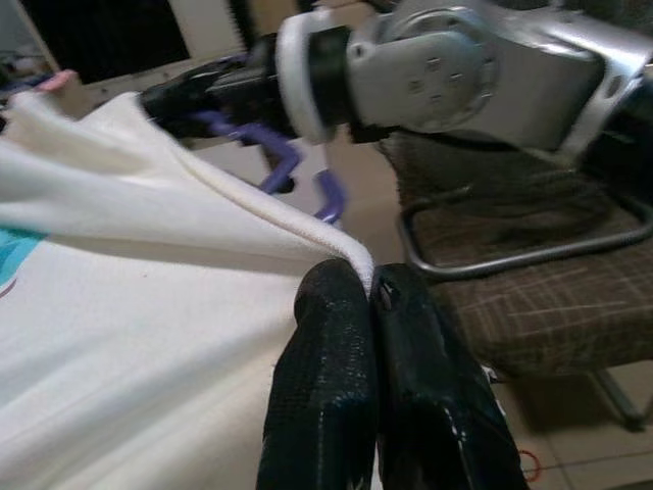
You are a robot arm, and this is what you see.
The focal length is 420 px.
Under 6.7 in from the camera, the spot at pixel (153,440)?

Yes.

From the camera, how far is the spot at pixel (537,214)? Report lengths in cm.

Somewhere near 83.3 cm.

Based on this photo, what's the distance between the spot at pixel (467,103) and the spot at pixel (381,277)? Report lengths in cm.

I get 13.9 cm.

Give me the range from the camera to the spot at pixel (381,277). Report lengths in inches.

Roughly 3.3 in.

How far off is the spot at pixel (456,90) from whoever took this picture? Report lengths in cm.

The camera is 18.7 cm from the spot at pixel (456,90).

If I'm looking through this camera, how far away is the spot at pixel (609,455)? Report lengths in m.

0.899 m or so.

